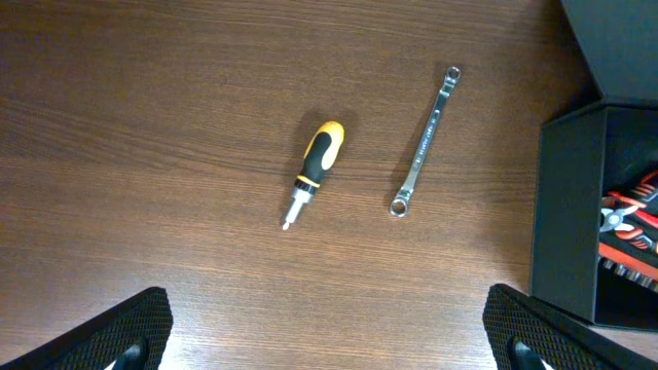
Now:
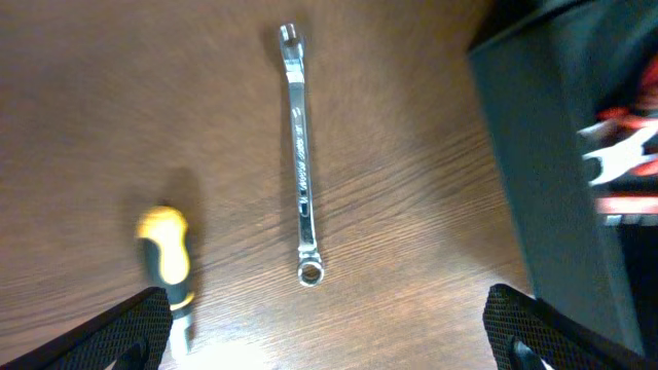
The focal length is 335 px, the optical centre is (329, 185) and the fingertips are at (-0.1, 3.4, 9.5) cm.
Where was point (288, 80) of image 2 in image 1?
[438, 94]
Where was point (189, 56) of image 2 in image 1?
[390, 56]
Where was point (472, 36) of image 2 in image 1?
[547, 118]
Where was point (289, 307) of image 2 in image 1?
[370, 227]
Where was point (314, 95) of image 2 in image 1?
[448, 108]
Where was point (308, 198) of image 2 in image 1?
[421, 160]
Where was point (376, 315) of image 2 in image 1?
[423, 259]
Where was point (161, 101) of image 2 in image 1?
[362, 70]
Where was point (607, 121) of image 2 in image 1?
[610, 197]
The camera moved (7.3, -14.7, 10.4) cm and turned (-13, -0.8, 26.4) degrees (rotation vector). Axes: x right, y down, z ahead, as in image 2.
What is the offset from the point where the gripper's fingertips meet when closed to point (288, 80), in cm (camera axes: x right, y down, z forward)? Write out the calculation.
Match in image 1: (438, 94)
Lens distortion: small
Without the rotation = (438, 94) rotated by (13, 0.8, -26.4) degrees = (379, -39)
Shift in y = -39 − 80 = -119 px
Pixels from centre = -39 − 185 = -224 px
Depth = (focal length × move down − pixels from centre × move ahead) / shift = (335 × (-14.7) − (-224) × 10.4) / (-119) = (-4924.5 − (-2329.6)) / (-119) = -2594.9 / (-119) = 21.8 cm
Right of the camera = (x − centre x) × depth / focal length = (288 − 329) × 21.8 / 335 = -2.7 cm
Down from the camera = (y − centre y) × depth / focal length = (80 − 185) × 21.8 / 335 = -6.8 cm
From the fingertips = (right, down, depth) − fingertips = (-2.7, -6.8, 21.8) − (-0.1, 3.4, 9.5) = (-2.6, -10.2, 12.3) cm
If I closed now, would that point be between the fingertips? no
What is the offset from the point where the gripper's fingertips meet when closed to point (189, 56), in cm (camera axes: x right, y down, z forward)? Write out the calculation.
Match in image 1: (390, 56)
Lens distortion: small
Without the rotation = (390, 56) rotated by (13, 0.8, -26.4) degrees = (312, -57)
Shift in x = 312 − 189 = 123 px
Pixels from centre = 312 − 329 = -17 px
Depth = (focal length × move right − pixels from centre × move ahead) / shift = (335 × 7.3 − (-17) × 10.4) / 123 = (2445.5 − (-176.8)) / 123 = 2622.3 / 123 = 21.3 cm
Right of the camera ≈ -9.0 cm
Down from the camera ≈ -8.4 cm
From the fingertips = (right, down, depth) − fingertips = (-9.0, -8.4, 21.3) − (-0.1, 3.4, 9.5) = (-8.9, -11.8, 11.8) cm
If I closed now, would that point be between the fingertips? no
